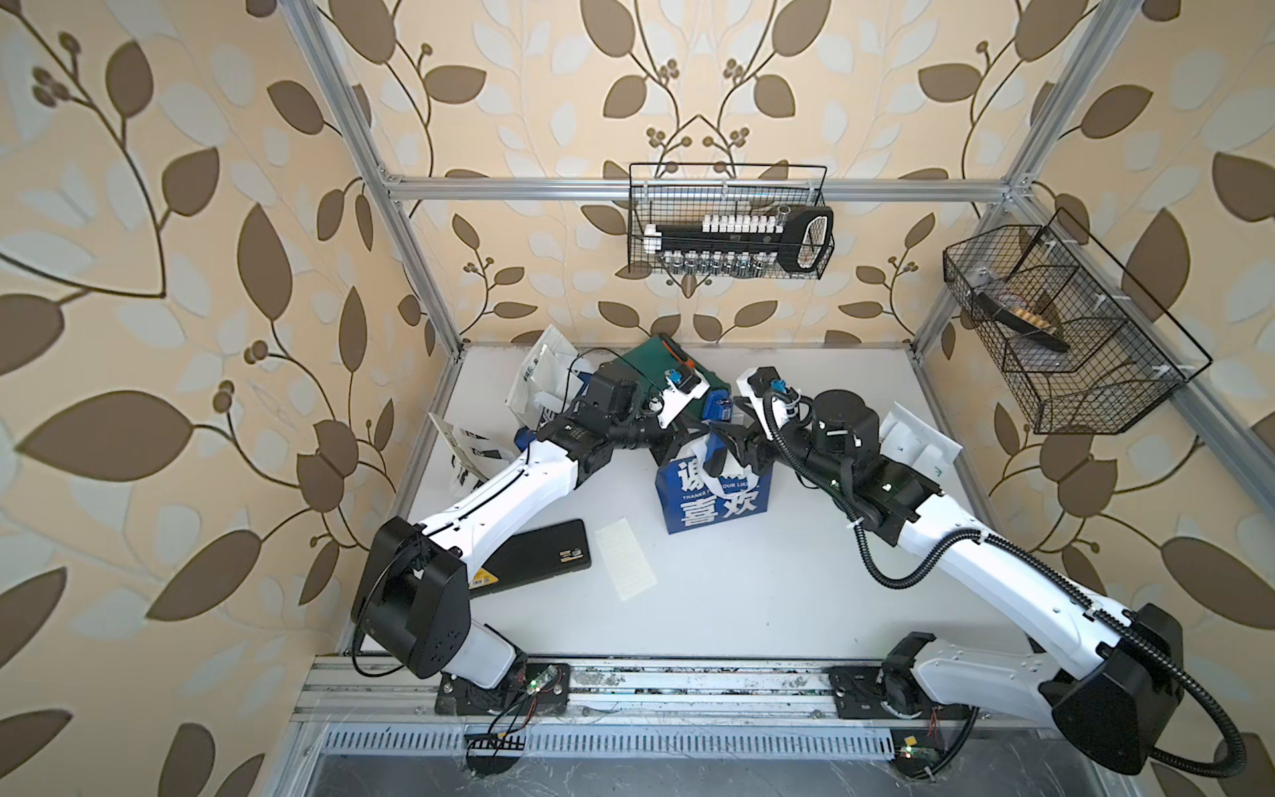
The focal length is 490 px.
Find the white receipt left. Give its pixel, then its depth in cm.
(631, 572), 88.1 cm
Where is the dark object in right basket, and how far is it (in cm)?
(1007, 319), 75.2 cm
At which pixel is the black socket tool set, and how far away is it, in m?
(796, 240), 0.828 m
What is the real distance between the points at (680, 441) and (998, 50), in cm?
80.1
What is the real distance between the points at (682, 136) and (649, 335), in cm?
48.7
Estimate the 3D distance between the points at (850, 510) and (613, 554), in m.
0.497
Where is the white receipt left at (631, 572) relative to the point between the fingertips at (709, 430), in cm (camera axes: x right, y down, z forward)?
-12.9, 26.3, 10.2
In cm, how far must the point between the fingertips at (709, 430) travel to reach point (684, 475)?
10.4
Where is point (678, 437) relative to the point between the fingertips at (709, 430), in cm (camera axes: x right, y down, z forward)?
-5.4, 0.4, -9.1
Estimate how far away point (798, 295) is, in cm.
114.9
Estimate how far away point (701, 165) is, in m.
0.922
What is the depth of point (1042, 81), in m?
0.808
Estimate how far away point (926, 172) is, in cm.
91.9
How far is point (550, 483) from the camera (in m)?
0.551
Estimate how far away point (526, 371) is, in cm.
85.4
